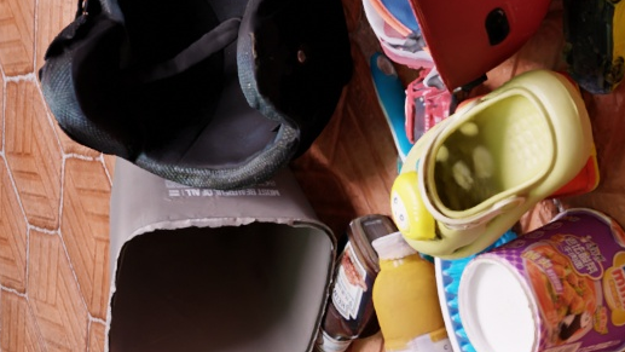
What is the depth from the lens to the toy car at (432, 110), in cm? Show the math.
Opposite edges: (404, 129), (452, 92)
Physical size across the view ≈ 4.6 cm
Size in the image = √((452 − 404)² + (129 − 92)²) = 61 px
Focal length ≈ 1110 px
Distance from the camera = focal length × physical size / size in the image = 1110 × 4.6 / 61 = 83.7 cm
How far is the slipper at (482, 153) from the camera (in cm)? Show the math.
Opposite edges: (394, 222), (588, 112)
Physical size across the view ≈ 14.5 cm
Size in the image = √((588 − 394)² + (222 − 112)²) = 223 px
Distance from the camera = focal length × physical size / size in the image = 1110 × 14.5 / 223 = 72.2 cm
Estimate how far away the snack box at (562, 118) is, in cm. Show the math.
Opposite edges: (501, 86), (598, 184)
Physical size across the view ≈ 9.9 cm
Size in the image = √((598 − 501)² + (184 − 86)²) = 138 px
Distance from the camera = focal length × physical size / size in the image = 1110 × 9.9 / 138 = 79.6 cm
